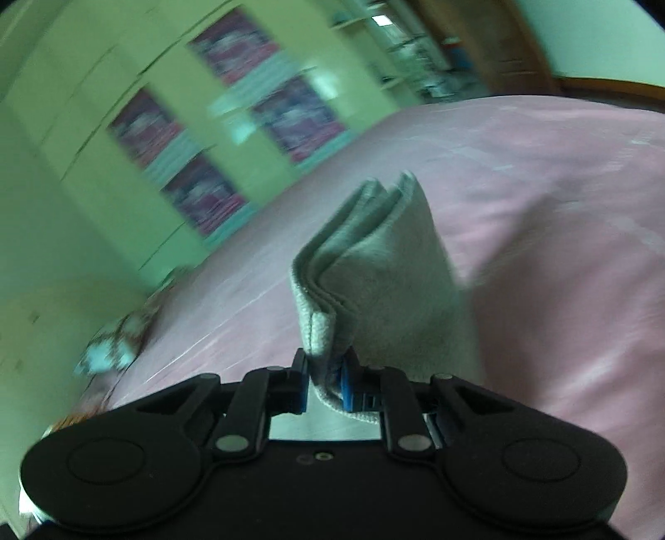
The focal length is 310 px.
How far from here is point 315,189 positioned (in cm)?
91.4

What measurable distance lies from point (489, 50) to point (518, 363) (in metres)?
2.69

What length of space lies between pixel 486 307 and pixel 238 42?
1946mm

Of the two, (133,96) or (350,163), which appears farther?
(133,96)

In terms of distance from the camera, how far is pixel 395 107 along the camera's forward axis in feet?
5.54

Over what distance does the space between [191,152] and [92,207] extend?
854 millimetres

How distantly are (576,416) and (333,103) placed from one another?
1909 millimetres

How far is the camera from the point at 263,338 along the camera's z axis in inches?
18.46

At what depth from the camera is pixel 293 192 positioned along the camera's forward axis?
44.08 inches

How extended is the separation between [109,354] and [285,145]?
147.6cm

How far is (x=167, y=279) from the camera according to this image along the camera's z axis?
1936 millimetres

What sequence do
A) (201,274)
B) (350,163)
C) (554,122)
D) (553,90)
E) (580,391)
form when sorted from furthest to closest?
(553,90)
(201,274)
(350,163)
(554,122)
(580,391)

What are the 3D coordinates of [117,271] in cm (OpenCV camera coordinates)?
(-140.7, -7.3, 173.8)

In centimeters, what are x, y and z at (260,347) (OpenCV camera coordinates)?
(-10.2, 9.9, 45.7)

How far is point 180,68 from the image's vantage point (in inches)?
54.17

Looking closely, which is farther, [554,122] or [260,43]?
[260,43]

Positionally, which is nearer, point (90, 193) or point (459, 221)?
point (459, 221)

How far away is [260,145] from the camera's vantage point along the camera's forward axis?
1.71 meters

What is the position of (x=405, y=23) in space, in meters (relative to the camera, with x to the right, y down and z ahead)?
(1.398, -4.652, 3.956)

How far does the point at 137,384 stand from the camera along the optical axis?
74.4 centimetres

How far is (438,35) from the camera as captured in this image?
155.49 inches

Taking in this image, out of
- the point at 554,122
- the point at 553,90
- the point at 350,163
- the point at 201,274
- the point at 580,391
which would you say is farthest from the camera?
the point at 553,90

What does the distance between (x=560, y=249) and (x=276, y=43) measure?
74.62 inches
